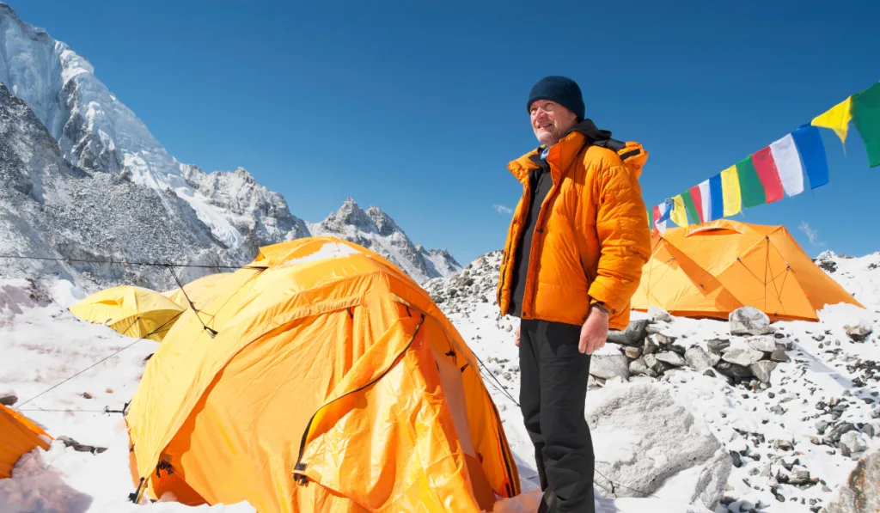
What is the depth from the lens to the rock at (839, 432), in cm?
533.2
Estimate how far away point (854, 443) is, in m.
5.086
